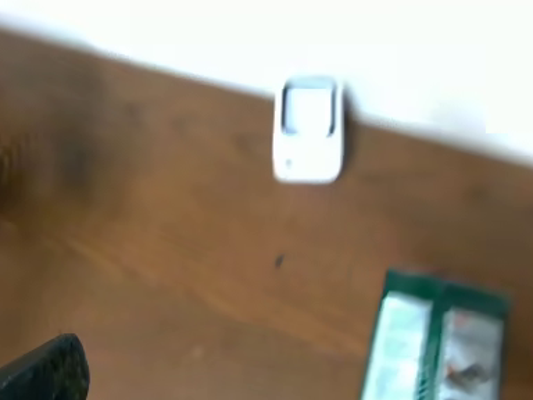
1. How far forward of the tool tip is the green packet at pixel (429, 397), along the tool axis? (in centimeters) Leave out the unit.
25.7
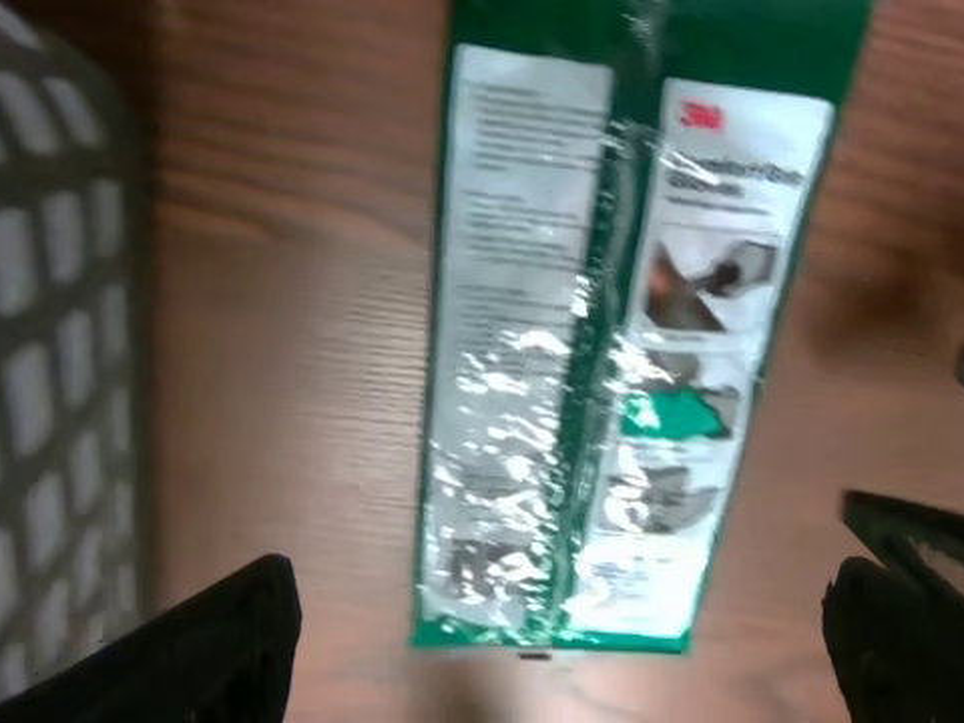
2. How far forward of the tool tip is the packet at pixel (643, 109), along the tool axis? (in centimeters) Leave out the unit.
16.5
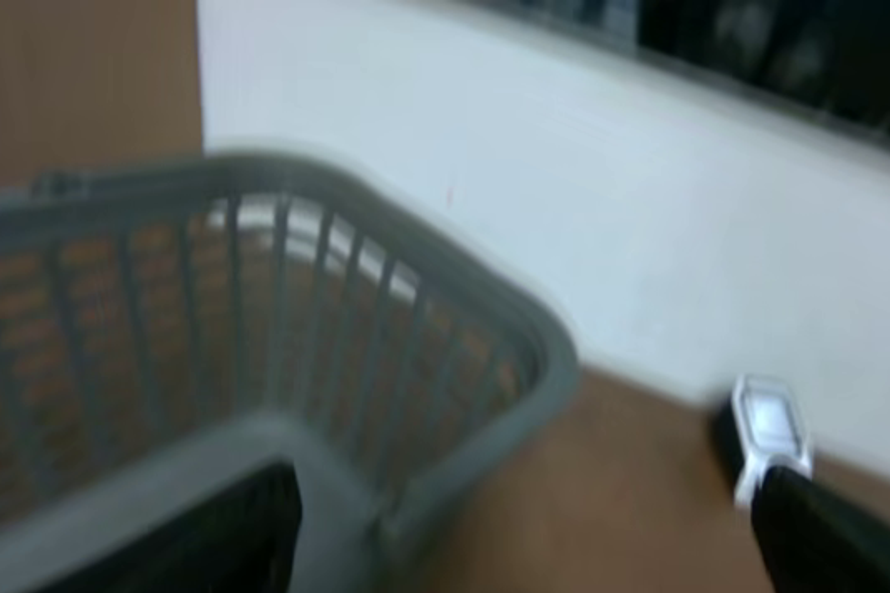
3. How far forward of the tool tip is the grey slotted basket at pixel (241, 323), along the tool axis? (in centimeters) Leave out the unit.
33.5
